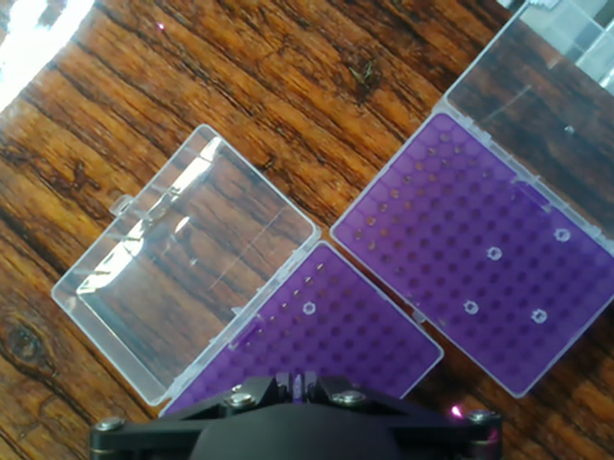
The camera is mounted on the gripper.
Query: In terms of distance to the camera, which is greater: pixel x=436, y=114 or pixel x=117, y=24?
Result: pixel x=117, y=24
Query: In terms of distance to the camera, which is greater: pixel x=353, y=160 or pixel x=369, y=194?
Result: pixel x=353, y=160
Query: From where this photo was taken, how far away is pixel x=120, y=124? [cm] Number only.
Result: 32.9
